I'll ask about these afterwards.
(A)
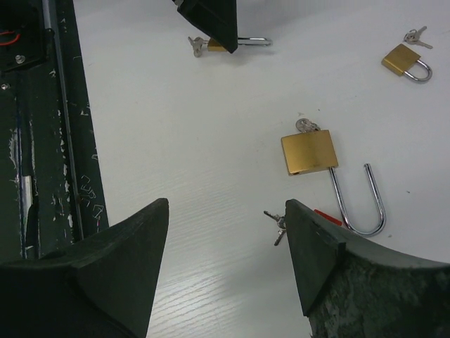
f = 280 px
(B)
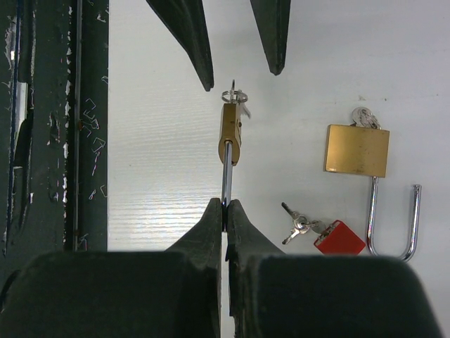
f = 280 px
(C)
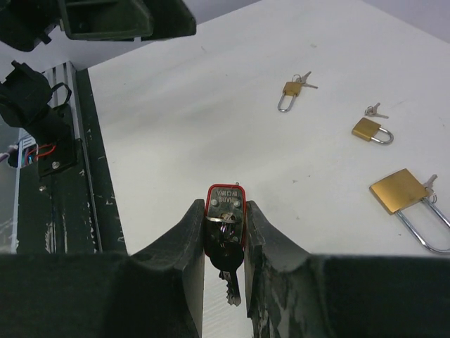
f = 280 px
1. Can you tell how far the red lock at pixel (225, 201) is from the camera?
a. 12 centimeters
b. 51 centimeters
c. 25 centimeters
a. 12 centimeters
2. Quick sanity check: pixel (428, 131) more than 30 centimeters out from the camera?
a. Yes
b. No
a. Yes
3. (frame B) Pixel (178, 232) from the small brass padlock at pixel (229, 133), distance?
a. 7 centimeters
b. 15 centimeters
b. 15 centimeters
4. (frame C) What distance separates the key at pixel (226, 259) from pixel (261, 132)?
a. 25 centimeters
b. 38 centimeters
b. 38 centimeters
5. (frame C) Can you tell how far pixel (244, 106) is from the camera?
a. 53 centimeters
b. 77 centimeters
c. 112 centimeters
a. 53 centimeters
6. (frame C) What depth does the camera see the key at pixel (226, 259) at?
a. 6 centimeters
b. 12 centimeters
b. 12 centimeters
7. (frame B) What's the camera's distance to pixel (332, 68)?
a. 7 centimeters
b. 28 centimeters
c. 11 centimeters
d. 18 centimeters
b. 28 centimeters
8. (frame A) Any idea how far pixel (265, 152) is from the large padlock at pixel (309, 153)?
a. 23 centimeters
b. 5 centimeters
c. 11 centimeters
b. 5 centimeters
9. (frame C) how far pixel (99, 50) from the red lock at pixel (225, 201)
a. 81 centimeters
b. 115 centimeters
a. 81 centimeters
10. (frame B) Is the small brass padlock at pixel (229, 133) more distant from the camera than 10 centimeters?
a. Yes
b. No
a. Yes
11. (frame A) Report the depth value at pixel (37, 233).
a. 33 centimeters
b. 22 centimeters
a. 33 centimeters
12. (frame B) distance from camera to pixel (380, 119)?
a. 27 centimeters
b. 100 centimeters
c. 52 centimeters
a. 27 centimeters
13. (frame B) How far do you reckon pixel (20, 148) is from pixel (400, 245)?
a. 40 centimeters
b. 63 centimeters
a. 40 centimeters
